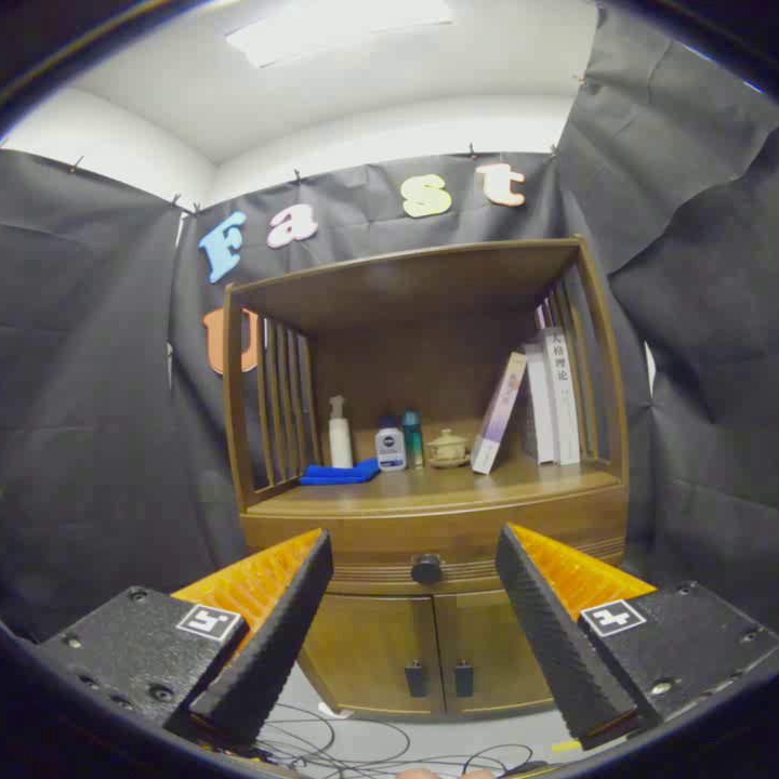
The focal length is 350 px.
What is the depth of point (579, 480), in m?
0.439
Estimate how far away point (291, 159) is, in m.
1.530
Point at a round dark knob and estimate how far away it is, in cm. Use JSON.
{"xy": [426, 571], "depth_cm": 36.9}
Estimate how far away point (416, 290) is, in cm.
59.7
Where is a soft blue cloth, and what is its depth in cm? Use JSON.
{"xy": [320, 474], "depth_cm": 64.4}
